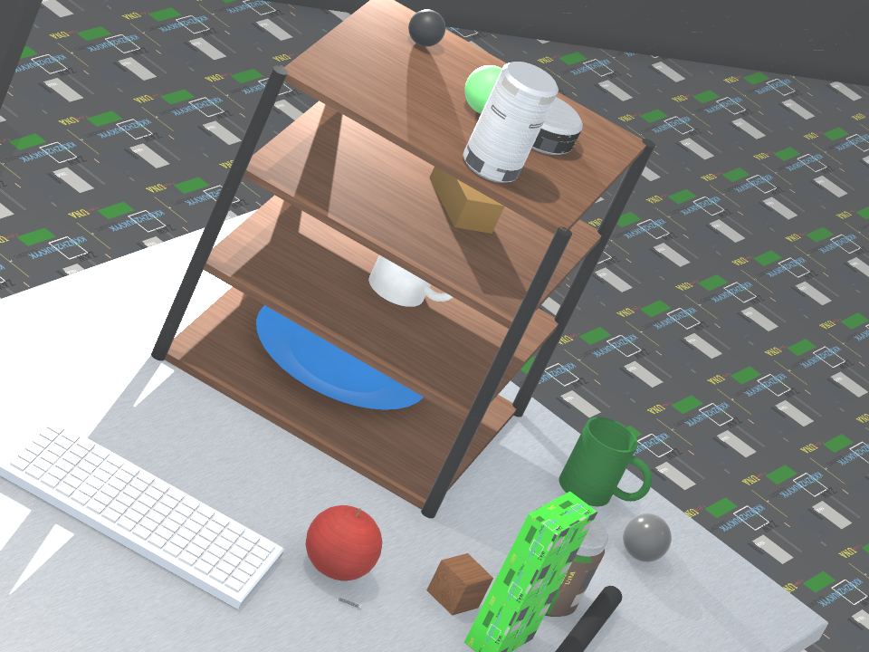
The can at 510,121 is how far from the camera?
(A) 8.20 meters (B) 4.06 meters
Answer: B
Would you say the cube at 460,584 sits under 2 meters away from the camera?
(A) No (B) Yes
Answer: A
what depth is the ball at 426,28 at
(A) 2.32 meters (B) 1.26 meters (C) 0.69 meters (D) 4.28 meters
Answer: D
Work out how far the keyboard at 141,512 is from the ball at 426,28.
(A) 0.67 meters (B) 0.31 meters
Answer: A
For the log: distance between the can at 510,121 and the cube at 460,584?
(A) 3.68 meters (B) 1.90 meters (C) 0.99 meters (D) 0.51 meters
Answer: D
nearer the camera? the spot at pixel 70,29 or the spot at pixel 337,452
(A) the spot at pixel 70,29 (B) the spot at pixel 337,452
Answer: B
how far away is the spot at pixel 337,452 from the spot at pixel 482,232
(A) 0.16 meters (B) 0.08 meters (C) 0.30 meters (D) 0.57 meters
Answer: C
